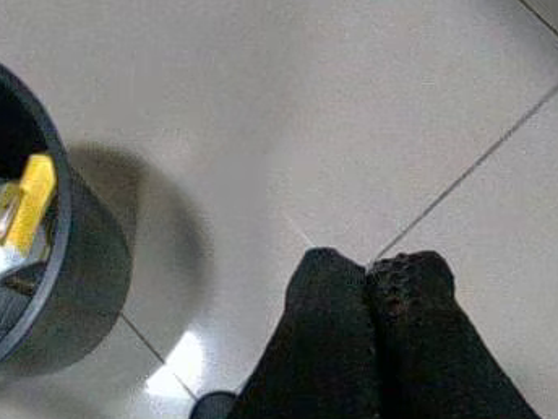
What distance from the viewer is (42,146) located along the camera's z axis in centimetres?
51.1

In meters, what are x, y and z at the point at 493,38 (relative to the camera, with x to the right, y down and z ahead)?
(0.223, -0.177, 0.663)

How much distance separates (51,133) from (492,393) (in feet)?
1.363

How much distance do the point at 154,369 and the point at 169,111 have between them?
253 millimetres

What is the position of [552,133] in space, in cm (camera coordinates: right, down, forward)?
(27.5, -7.6, 63.9)

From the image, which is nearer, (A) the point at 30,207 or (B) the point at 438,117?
(A) the point at 30,207

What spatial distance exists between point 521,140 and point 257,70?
27.6cm

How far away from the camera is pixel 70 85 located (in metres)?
0.675

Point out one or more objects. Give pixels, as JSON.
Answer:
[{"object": "bin", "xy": [83, 241]}]

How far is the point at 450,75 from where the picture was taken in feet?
2.156

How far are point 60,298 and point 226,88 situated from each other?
0.983 feet

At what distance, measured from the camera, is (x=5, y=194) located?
1.583ft

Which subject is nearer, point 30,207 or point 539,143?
point 30,207

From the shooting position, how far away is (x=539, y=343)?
1.933 feet

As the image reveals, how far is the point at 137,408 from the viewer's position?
59.8 cm

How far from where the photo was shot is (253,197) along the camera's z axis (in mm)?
640

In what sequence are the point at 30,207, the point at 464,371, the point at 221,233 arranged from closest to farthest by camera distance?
the point at 464,371 → the point at 30,207 → the point at 221,233

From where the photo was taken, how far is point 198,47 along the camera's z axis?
2.225 feet
